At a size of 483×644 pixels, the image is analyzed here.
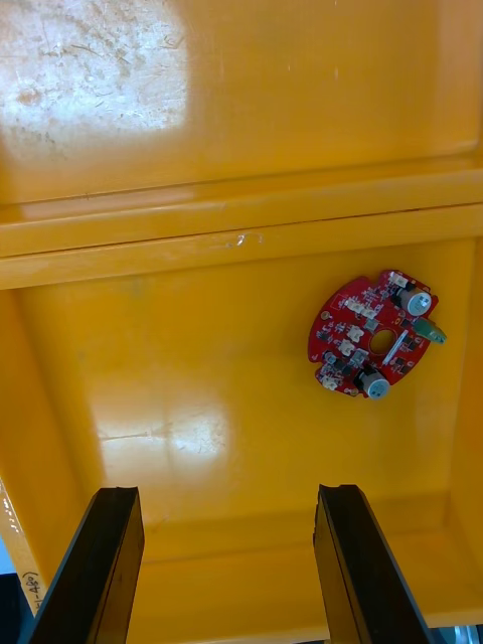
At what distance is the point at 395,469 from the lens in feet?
1.040

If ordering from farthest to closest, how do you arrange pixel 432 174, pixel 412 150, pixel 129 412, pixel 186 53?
pixel 129 412, pixel 412 150, pixel 186 53, pixel 432 174

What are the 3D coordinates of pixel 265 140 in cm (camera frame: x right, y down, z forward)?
(1.9, -10.0, 22.8)

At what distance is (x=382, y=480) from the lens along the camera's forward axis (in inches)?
12.61

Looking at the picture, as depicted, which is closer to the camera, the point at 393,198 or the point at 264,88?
the point at 393,198

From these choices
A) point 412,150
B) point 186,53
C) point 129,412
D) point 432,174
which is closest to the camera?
point 432,174

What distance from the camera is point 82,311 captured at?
259 mm

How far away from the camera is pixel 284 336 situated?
0.887 feet

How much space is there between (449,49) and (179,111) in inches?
6.02

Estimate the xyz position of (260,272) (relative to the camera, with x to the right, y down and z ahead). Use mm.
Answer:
(18, -26, 254)

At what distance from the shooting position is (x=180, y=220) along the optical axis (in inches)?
7.09

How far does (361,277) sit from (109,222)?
0.155 metres

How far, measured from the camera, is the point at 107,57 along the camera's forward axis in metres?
0.211

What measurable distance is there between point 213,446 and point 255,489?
0.055 metres

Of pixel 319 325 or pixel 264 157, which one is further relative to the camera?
pixel 319 325

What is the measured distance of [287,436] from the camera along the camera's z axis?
0.300 m

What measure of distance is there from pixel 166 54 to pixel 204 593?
38.0 centimetres

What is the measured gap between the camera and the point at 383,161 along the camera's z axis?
23.4 cm

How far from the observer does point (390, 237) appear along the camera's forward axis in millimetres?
186

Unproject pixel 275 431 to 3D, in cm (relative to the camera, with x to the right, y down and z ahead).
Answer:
(3.3, 9.0, 29.8)

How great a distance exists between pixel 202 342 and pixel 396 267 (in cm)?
13.7

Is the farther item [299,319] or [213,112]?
[299,319]

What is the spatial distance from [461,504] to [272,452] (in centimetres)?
16.0
